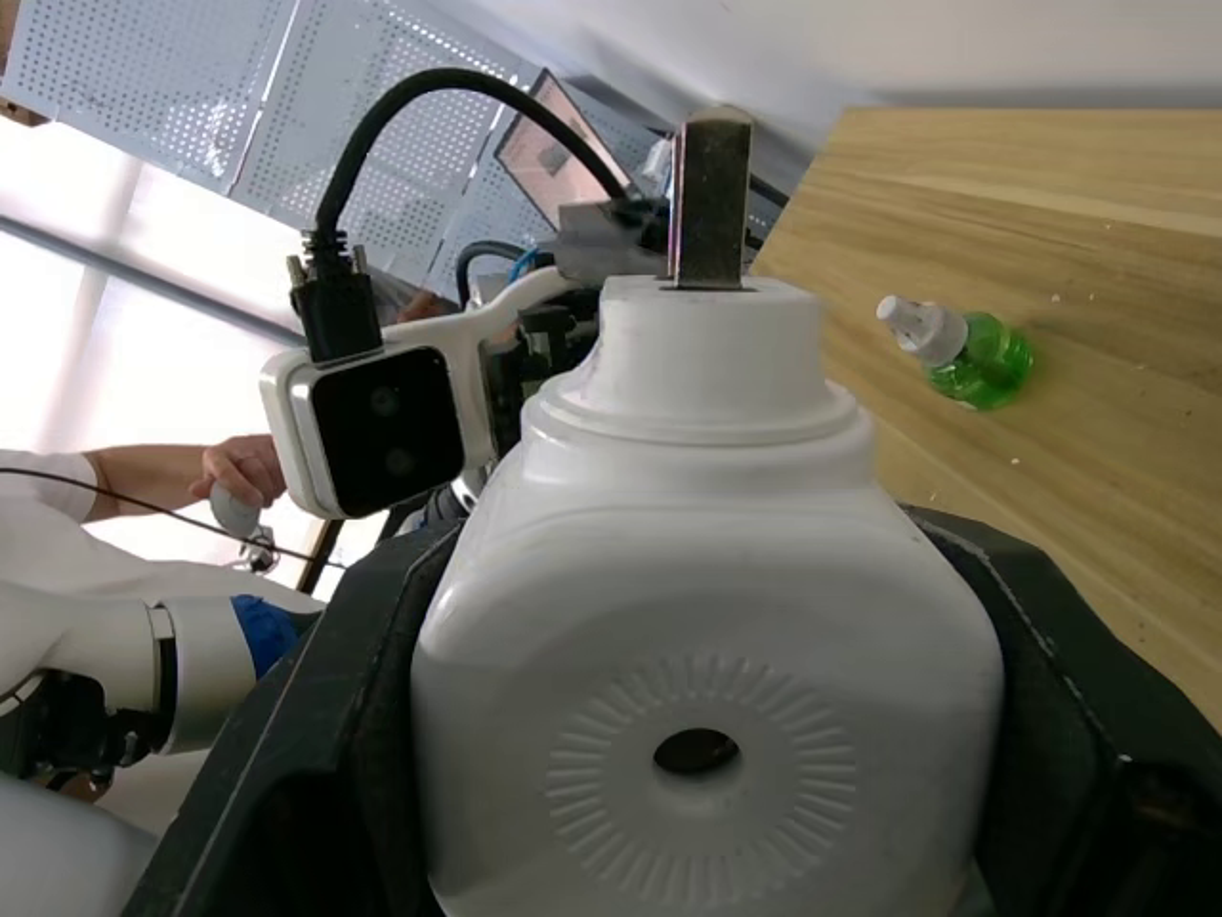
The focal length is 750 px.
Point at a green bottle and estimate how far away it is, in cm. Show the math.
Location: (978, 362)
Endpoints: (877, 310), (1022, 382)
Size in pixels = √((1022 − 877)² + (382 − 310)²) = 162 px
Real size ≈ 8.3 cm
Distance from the camera = focal length × real size / size in pixels = 750 × 8.3 / 162 = 38.4 cm
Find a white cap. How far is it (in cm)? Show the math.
Location: (930, 333)
Endpoints: (878, 306), (961, 348)
Size in pixels = √((961 − 878)² + (348 − 306)²) = 93 px
Real size ≈ 4.5 cm
Distance from the camera = focal length × real size / size in pixels = 750 × 4.5 / 93 = 36.3 cm
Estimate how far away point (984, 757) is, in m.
0.068
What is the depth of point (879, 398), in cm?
48.0
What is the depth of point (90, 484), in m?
0.878
